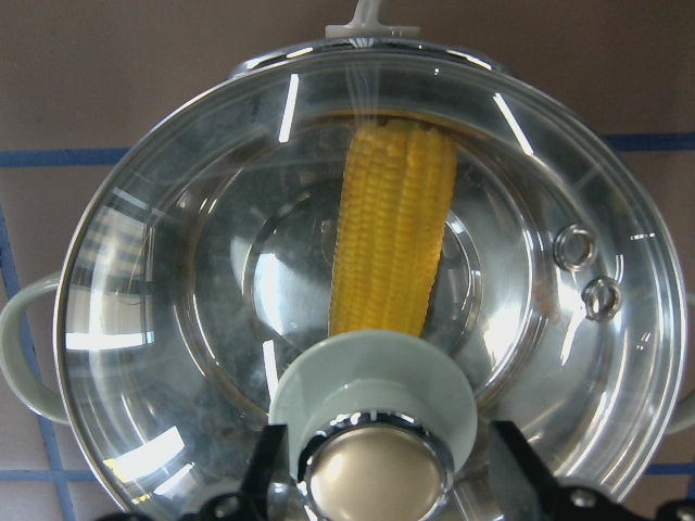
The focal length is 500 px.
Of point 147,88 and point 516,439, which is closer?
point 516,439

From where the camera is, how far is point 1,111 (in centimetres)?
29.8

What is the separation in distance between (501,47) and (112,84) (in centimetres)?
22.5

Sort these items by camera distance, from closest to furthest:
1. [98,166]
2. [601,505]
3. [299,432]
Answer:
[601,505]
[299,432]
[98,166]

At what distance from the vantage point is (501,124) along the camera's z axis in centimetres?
18.5

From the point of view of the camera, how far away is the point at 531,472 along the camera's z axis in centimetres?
12.8

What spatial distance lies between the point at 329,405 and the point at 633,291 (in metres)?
0.13

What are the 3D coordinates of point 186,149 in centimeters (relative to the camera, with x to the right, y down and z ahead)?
(-6.0, -3.8, 17.8)

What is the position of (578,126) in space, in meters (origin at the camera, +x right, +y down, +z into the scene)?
(0.077, -0.045, 0.172)

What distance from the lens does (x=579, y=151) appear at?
6.99 inches

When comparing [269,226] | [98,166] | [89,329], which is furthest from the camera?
[98,166]

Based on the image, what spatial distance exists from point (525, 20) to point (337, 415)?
244mm

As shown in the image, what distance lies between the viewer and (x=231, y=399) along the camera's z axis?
0.27m

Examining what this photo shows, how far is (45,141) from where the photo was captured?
30.3 centimetres

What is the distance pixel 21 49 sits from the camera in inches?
11.29

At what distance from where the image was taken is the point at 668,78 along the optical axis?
0.29 m

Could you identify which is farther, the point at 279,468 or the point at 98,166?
the point at 98,166

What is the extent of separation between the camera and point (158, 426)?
0.737ft

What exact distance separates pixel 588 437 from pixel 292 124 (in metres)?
0.18

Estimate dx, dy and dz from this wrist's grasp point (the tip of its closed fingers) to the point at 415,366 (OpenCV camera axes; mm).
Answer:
(9, -25, 1)

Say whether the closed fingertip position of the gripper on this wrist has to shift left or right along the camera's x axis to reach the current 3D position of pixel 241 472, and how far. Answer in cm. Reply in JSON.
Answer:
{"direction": "left", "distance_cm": 3.8}

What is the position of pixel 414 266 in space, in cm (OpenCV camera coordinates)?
(2.7, 0.4, 22.6)

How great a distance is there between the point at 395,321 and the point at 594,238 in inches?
3.60

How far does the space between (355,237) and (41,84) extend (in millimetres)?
216

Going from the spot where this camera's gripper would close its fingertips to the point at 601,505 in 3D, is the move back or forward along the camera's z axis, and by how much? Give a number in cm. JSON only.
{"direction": "back", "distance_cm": 5.3}

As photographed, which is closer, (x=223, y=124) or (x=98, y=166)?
(x=223, y=124)

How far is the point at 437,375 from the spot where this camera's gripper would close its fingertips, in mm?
27
